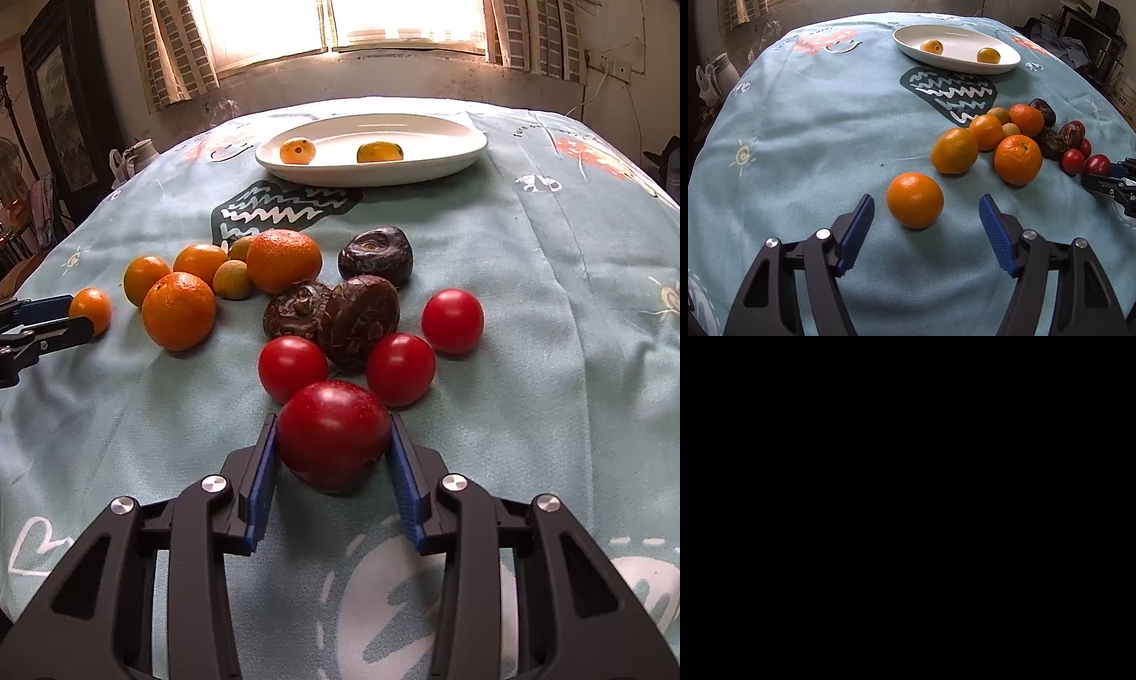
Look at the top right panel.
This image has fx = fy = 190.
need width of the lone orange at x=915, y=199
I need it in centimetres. approx. 4 cm
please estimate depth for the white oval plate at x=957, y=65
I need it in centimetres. approx. 25 cm
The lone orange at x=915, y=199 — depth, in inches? approx. 5 in
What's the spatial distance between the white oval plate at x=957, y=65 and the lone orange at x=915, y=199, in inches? approx. 8 in
